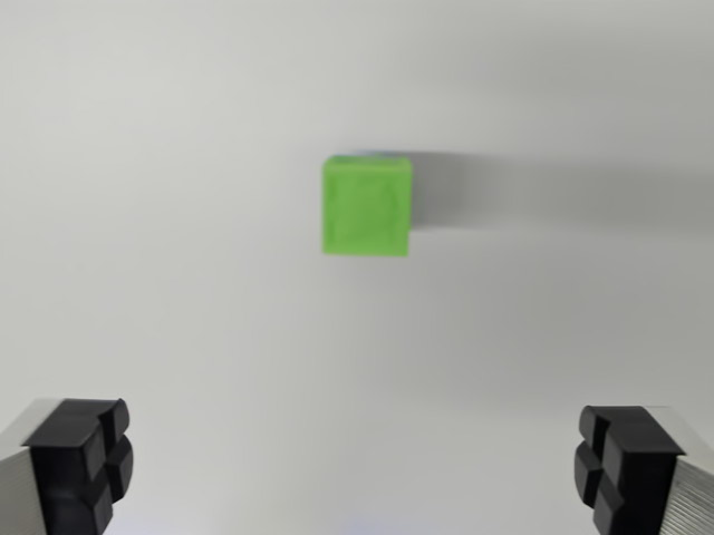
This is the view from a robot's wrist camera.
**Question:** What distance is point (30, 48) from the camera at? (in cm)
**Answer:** 41.6 centimeters

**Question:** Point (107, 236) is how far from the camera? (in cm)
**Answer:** 45.2 centimeters

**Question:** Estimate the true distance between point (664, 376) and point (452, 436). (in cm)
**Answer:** 18.6 centimeters

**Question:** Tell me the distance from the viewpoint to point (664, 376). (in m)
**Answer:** 0.481 meters

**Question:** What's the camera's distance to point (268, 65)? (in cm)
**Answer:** 41.7 centimeters

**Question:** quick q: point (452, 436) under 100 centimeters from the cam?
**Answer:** yes

